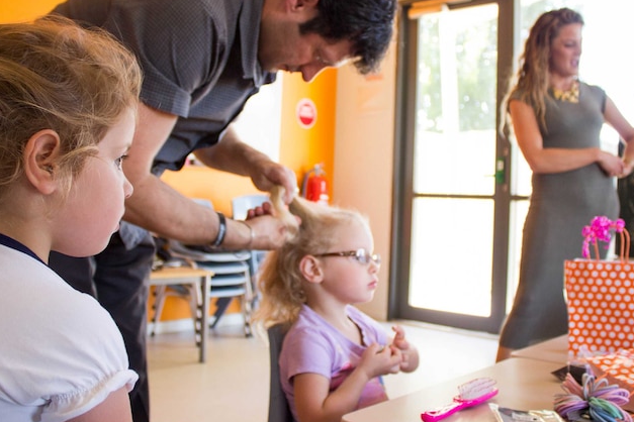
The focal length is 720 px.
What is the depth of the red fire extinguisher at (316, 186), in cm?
581.6
